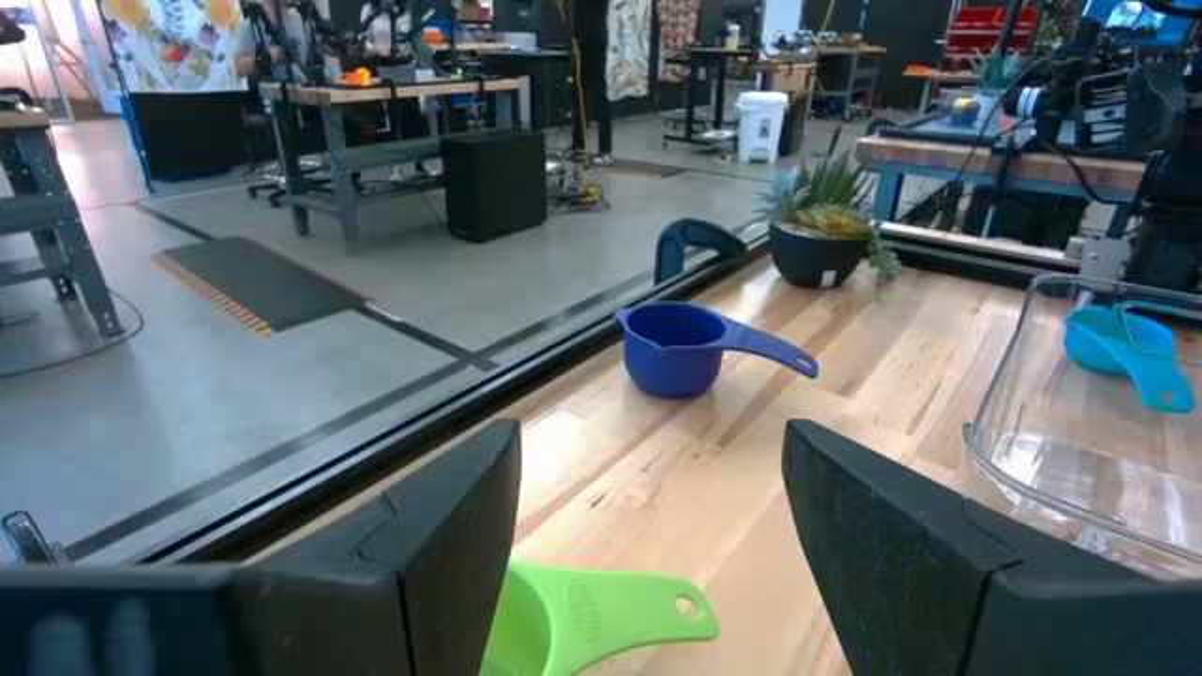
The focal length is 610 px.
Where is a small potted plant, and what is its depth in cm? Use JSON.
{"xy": [823, 235], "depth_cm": 59.7}
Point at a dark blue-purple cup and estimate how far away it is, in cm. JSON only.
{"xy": [678, 329], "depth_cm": 47.2}
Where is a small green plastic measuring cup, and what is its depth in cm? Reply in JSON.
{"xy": [577, 616], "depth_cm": 21.3}
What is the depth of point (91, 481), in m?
1.676
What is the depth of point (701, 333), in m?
0.462
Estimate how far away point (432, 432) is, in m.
0.378
